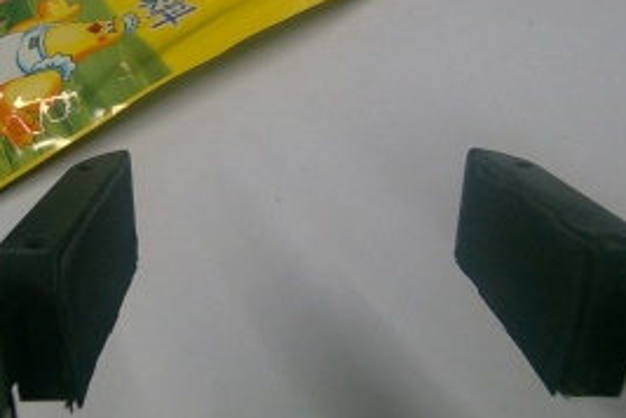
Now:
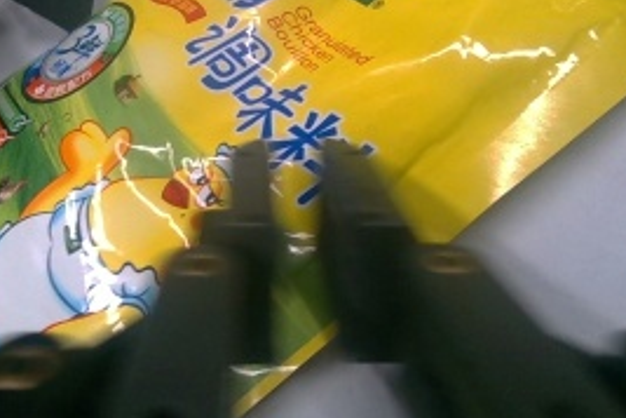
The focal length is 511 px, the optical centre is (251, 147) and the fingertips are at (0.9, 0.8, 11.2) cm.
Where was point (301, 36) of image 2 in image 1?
out of view
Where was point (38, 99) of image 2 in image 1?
out of view
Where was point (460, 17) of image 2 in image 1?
out of view
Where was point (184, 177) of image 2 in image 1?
[102, 22]
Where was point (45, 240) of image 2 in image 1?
[18, 43]
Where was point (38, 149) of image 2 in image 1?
[24, 5]
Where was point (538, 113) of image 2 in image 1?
[279, 5]
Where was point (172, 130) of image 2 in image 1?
[104, 4]
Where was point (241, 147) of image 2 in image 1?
[138, 14]
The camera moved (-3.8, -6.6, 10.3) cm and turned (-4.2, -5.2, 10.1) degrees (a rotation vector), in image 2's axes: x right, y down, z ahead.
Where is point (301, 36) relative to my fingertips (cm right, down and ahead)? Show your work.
In image 1: out of view, so can't triangulate
Depth by eye ≈ 13.0 cm
Right of the camera = (x − centre x) × depth / focal length = (301 − 251) × 13.0 / 511 = 1.3 cm
Down from the camera = (y − centre y) × depth / focal length = (36 − 147) × 13.0 / 511 = -2.8 cm
Offset = (right, down, depth) − fingertips = (1.3, -2.8, 13.0) − (0.9, 0.8, 11.2) = (0.4, -3.6, 1.8) cm
Between the fingers? no
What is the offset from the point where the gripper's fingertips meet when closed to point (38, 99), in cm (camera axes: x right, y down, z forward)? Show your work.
In image 1: out of view, so can't triangulate
Depth by eye ≈ 15.1 cm
Right of the camera = (x − centre x) × depth / focal length = (38 − 251) × 15.1 / 511 = -6.3 cm
Down from the camera = (y − centre y) × depth / focal length = (99 − 147) × 15.1 / 511 = -1.4 cm
Offset = (right, down, depth) − fingertips = (-6.3, -1.4, 15.1) − (0.9, 0.8, 11.2) = (-7.2, -2.2, 3.9) cm
Between the fingers? no
